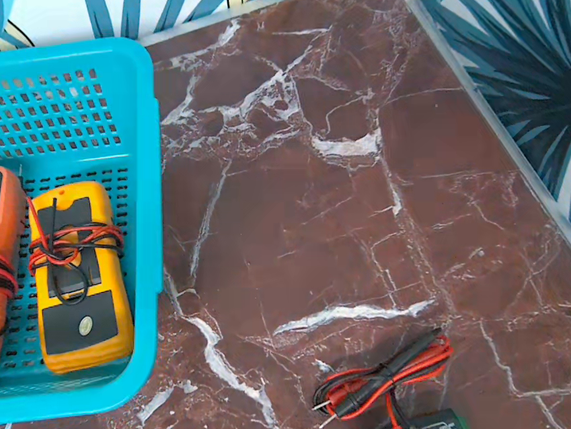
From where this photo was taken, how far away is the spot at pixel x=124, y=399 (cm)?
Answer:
approx. 24 centimeters
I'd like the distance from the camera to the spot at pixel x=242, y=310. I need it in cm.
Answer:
approx. 38 centimeters
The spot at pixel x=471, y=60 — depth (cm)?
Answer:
approx. 54 centimeters
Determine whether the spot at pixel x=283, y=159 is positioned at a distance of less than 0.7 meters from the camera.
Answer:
yes
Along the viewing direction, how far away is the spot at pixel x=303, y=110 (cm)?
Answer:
approx. 46 centimeters
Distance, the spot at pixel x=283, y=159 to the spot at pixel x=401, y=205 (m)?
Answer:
approx. 0.11 meters
